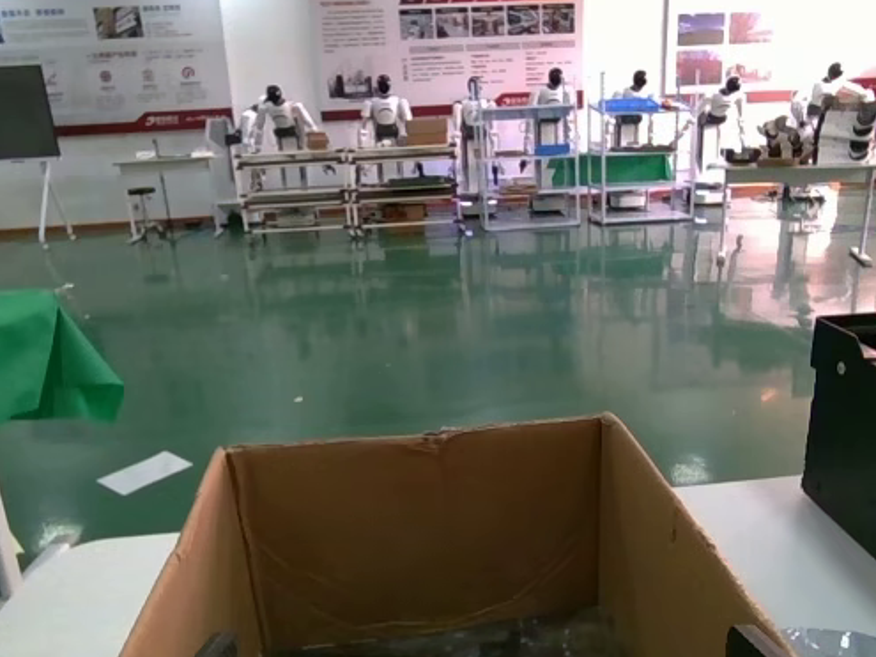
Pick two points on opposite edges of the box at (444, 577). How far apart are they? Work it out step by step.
Real span ≈ 25.6 cm
Edge pixels: (173, 554), (755, 605)
Span in pixels = sqrt((755 - 173)^2 + (605 - 554)^2) = 584 px
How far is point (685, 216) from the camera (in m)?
5.936
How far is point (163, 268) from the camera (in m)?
5.099
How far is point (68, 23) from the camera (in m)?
5.532
